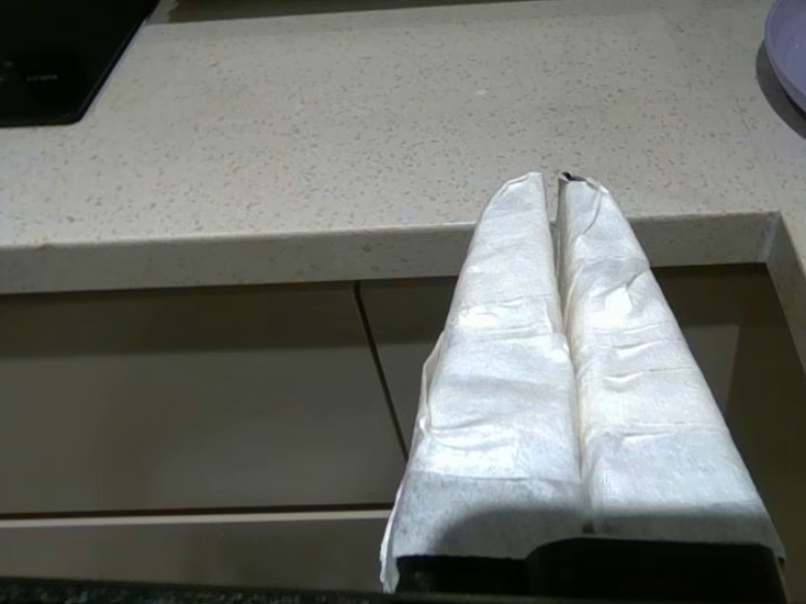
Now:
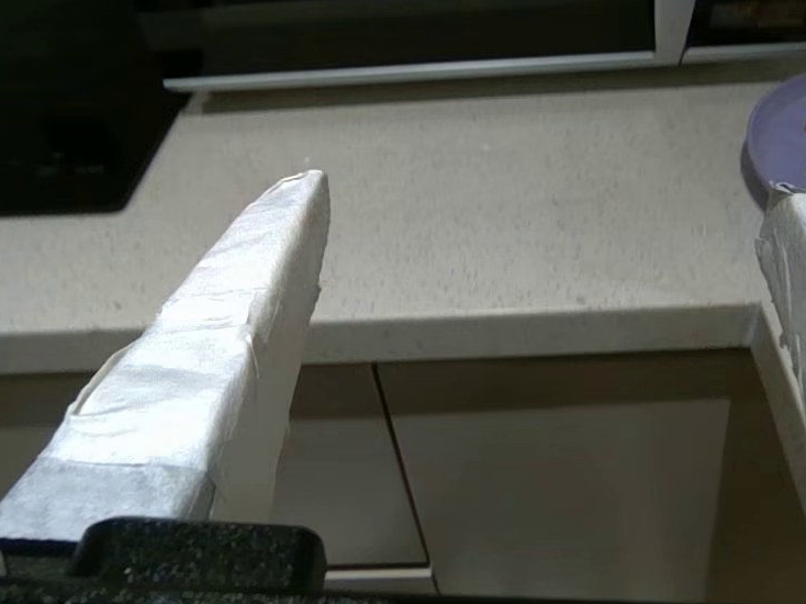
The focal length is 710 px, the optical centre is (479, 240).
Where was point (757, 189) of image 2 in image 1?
[775, 93]
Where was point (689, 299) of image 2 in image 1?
[701, 207]
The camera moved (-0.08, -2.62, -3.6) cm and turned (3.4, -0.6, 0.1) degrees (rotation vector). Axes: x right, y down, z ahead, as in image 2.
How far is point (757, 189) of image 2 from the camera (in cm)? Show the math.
In image 1: (775, 93)
Lens distortion: small
Corrected for the turn = (775, 93) rotated by (-3.4, 0.6, -0.1) degrees = (780, 135)
Disparity in y = 135 - 189 = -54 px
Pixels from centre = 135 - 240 = -105 px
Depth = (focal length × move down - pixels from centre × move ahead) / disparity = (710 × (-2.62) - (-105) × (-3.6)) / (-54) = (-1860.2 - 378) / (-54) = -2238.2 / (-54) = 41.4 cm
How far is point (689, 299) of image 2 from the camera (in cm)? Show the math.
In image 1: (701, 207)
Lens distortion: small
Corrected for the turn = (701, 207) rotated by (-3.4, 0.6, -0.1) degrees = (709, 249)
Disparity in y = 249 - 299 = -50 px
Pixels from centre = 249 - 240 = 9 px
Depth = (focal length × move down - pixels from centre × move ahead) / disparity = (710 × (-2.62) - 9 × (-3.6)) / (-50) = (-1860.2 - (-32.4)) / (-50) = -1827.8 / (-50) = 36.6 cm
